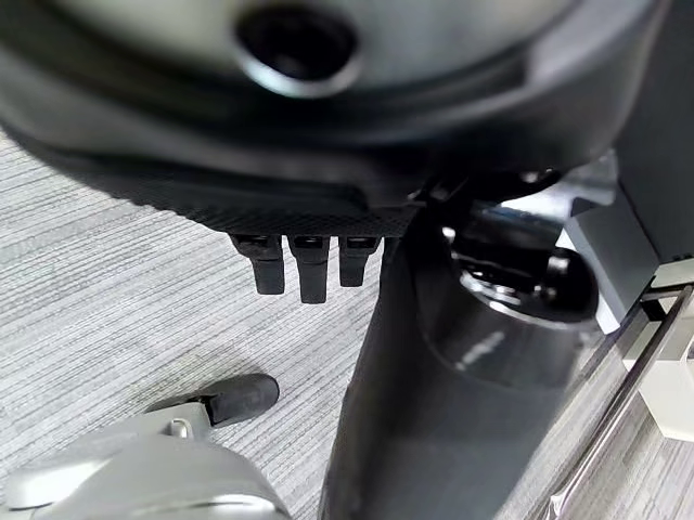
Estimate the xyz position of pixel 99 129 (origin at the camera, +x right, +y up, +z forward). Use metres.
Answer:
(-0.048, 0.026, 0.060)

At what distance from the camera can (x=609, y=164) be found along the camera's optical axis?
6.4 centimetres

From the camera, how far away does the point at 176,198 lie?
0.070 metres

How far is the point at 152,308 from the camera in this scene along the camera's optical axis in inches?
21.63

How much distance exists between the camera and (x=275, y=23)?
5.3 centimetres

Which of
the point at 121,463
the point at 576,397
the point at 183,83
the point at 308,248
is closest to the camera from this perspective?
the point at 183,83

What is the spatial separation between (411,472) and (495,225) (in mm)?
55

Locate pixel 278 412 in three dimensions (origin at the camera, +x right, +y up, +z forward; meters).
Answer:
(-0.155, -0.256, 0.602)

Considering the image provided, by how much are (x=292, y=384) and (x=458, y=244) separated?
60.8 cm

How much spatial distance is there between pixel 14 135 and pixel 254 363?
579 mm

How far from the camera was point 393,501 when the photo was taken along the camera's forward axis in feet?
0.245

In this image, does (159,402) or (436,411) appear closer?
(436,411)

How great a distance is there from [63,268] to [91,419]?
0.790 feet

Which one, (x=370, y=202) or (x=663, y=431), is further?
(x=663, y=431)

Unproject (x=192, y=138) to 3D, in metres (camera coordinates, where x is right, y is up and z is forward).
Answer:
(-0.031, 0.025, 0.060)

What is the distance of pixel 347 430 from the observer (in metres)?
0.085

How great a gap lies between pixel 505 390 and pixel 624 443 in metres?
1.187

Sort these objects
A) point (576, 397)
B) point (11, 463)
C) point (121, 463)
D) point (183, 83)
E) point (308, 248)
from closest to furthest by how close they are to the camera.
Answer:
point (183, 83) → point (308, 248) → point (121, 463) → point (11, 463) → point (576, 397)

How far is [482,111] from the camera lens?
5.7 cm

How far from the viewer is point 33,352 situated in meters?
0.491

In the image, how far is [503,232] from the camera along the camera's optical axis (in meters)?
0.067

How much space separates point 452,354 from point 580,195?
40 millimetres

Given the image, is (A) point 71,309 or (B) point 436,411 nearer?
(B) point 436,411
